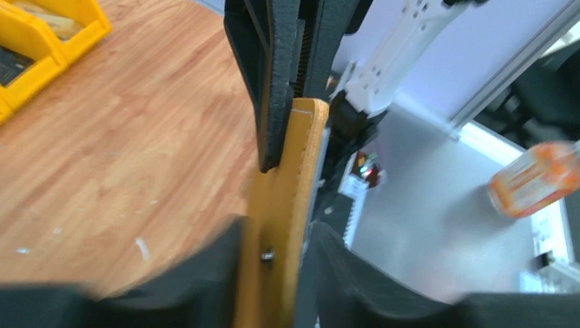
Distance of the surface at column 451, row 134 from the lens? Approx. 898 millimetres
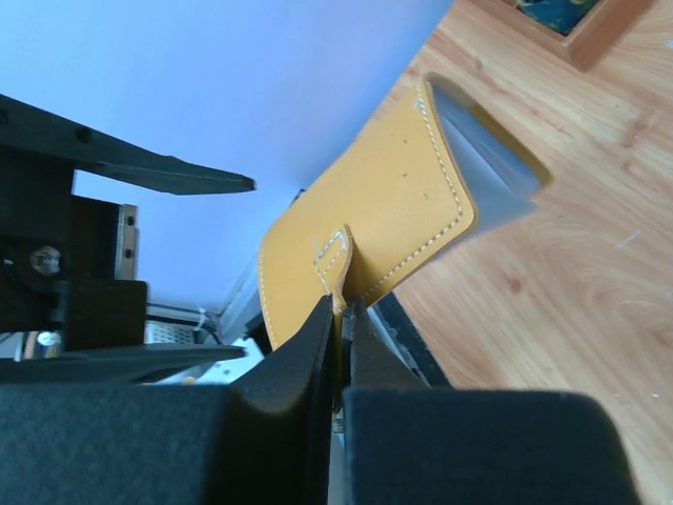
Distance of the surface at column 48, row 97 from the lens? Approx. 520 millimetres
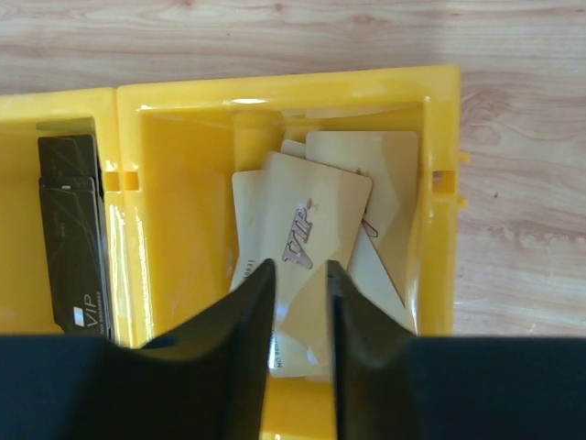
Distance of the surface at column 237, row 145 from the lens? Approx. 212 millimetres
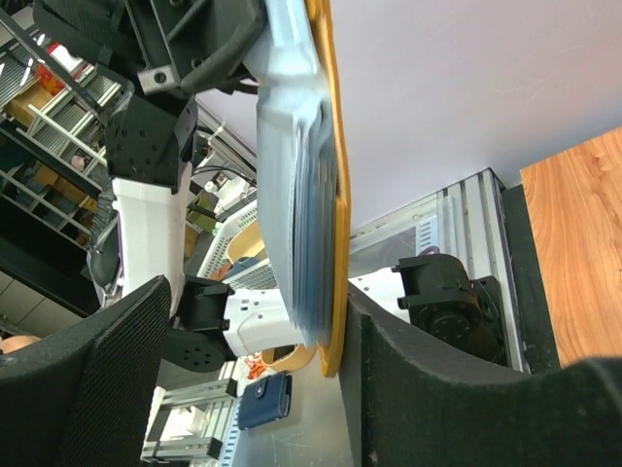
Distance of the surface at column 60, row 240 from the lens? Approx. 4053 millimetres
